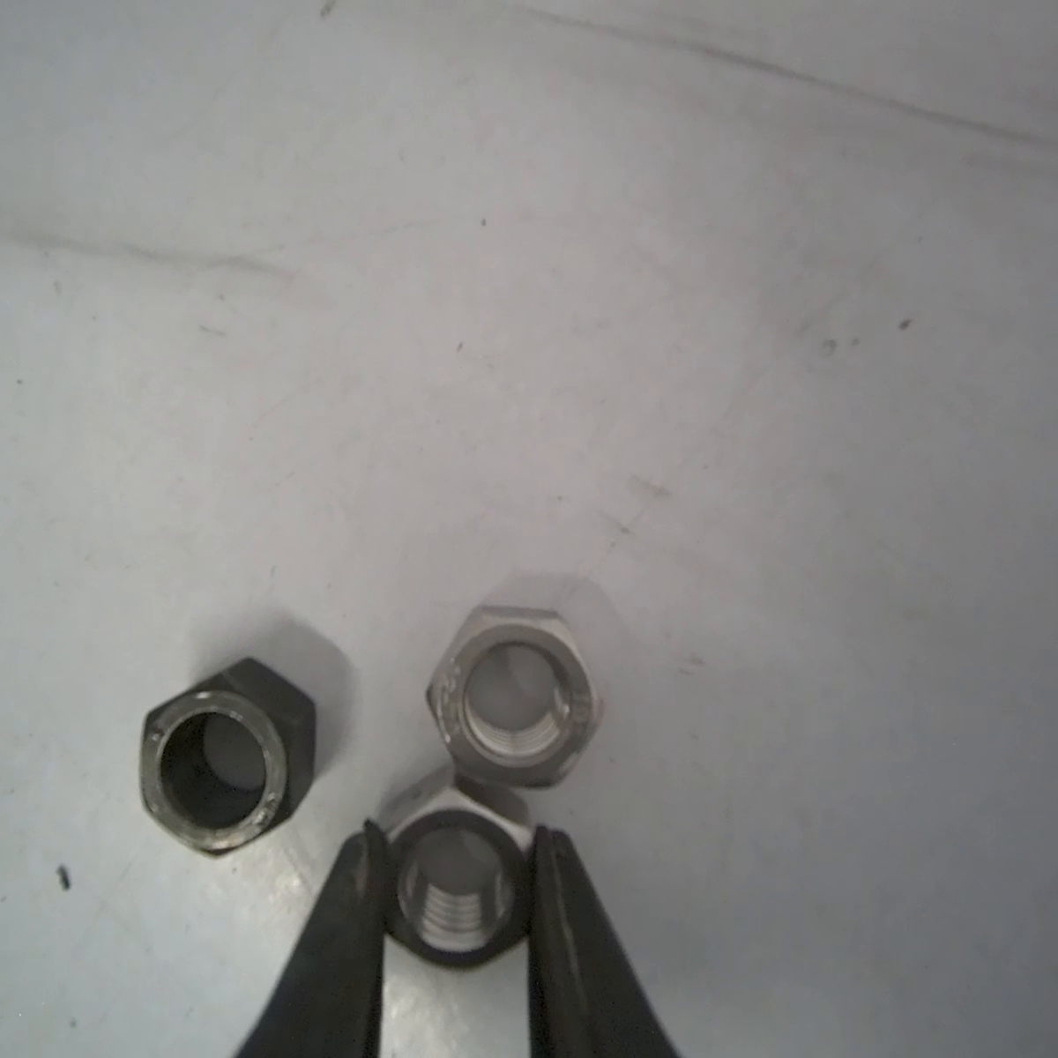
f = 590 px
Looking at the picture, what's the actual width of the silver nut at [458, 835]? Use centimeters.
about 2.0 cm

